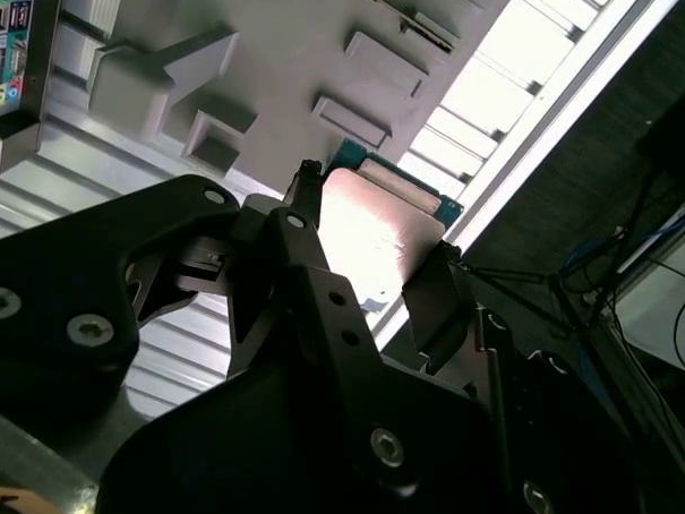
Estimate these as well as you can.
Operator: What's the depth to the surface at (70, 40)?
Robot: 31.2 cm.
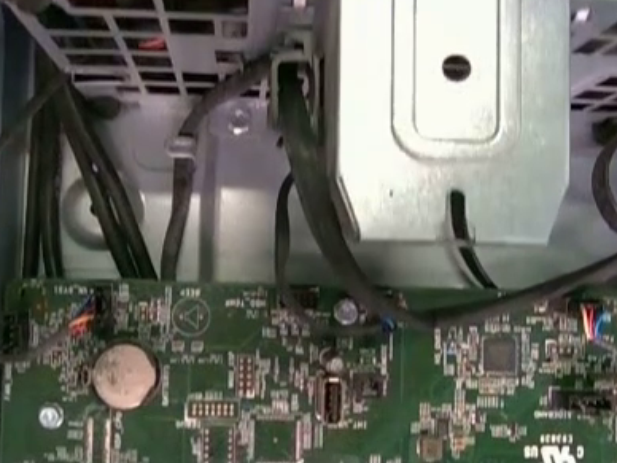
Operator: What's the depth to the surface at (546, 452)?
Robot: 21.2 cm.
